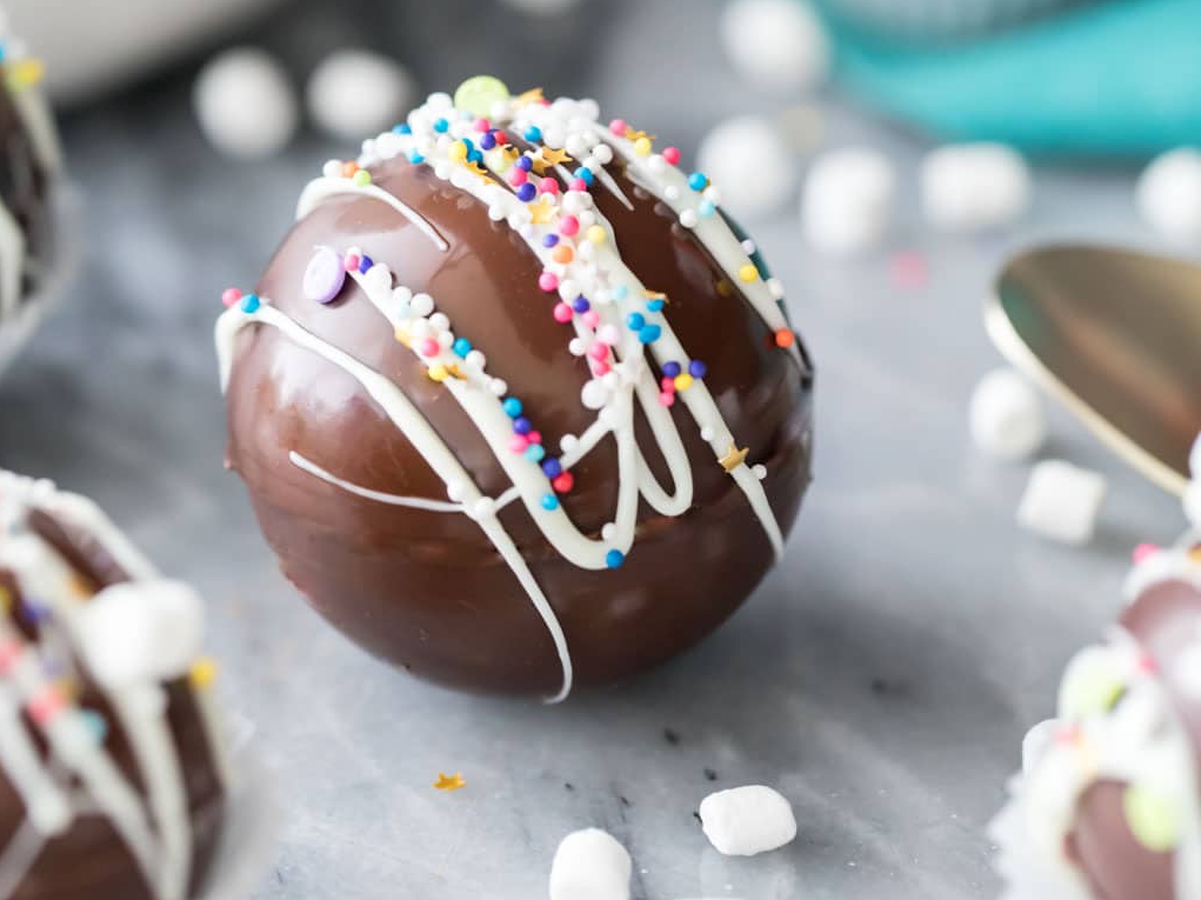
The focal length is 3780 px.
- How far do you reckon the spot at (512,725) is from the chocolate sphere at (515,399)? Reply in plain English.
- A string stretched from the spot at (512,725) to the chocolate sphere at (515,399) would measure 0.05 metres.
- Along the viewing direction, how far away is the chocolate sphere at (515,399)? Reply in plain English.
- The chocolate sphere at (515,399) lies at roughly 0.39 metres from the camera.
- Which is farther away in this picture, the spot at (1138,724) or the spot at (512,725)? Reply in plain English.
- Of the spot at (1138,724) and the spot at (512,725), the more remote from the camera is the spot at (512,725).
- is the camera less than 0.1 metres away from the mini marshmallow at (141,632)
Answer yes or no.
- No.
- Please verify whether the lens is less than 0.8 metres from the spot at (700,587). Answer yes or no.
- Yes.
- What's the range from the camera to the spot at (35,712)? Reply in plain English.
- The image puts the spot at (35,712) at a depth of 0.35 metres.
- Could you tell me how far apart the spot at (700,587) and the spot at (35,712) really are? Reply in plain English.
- Measured in 3D, the distance from the spot at (700,587) to the spot at (35,712) is 0.08 metres.
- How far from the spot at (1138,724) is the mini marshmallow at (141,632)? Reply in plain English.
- distance from the mini marshmallow at (141,632) to the spot at (1138,724) is roughly 0.09 metres
